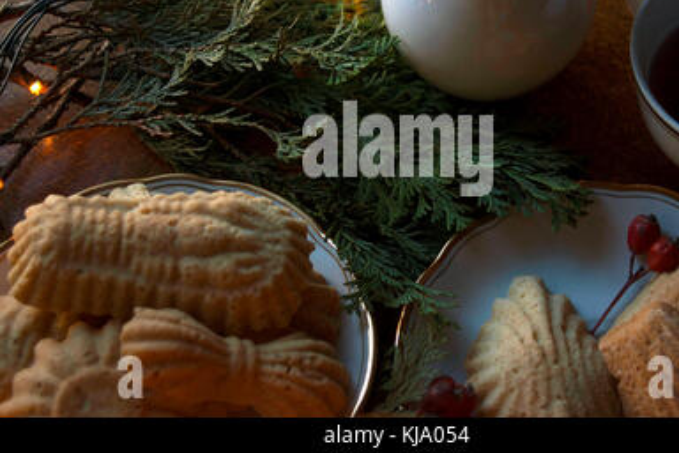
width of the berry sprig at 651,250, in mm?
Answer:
15 millimeters.
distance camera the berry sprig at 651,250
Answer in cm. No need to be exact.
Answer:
39 centimeters.
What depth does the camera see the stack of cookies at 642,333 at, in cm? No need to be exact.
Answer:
36 centimeters.
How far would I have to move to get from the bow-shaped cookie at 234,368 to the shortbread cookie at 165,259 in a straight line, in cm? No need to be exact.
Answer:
4 centimeters.
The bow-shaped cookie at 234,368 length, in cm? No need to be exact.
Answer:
6 centimeters.
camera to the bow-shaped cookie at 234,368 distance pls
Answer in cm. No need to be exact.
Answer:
34 centimeters.
